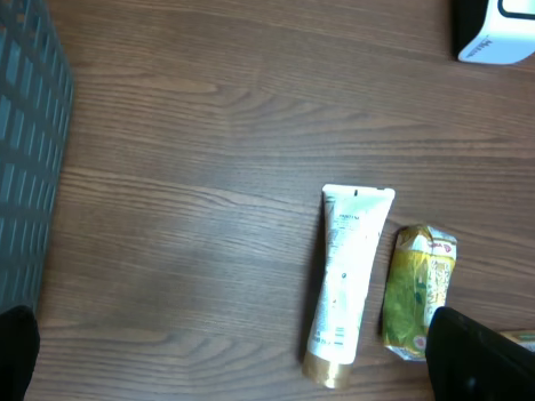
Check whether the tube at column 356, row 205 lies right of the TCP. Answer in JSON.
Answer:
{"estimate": true}
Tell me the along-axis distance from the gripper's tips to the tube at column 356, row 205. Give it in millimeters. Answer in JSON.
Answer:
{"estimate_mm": 282}
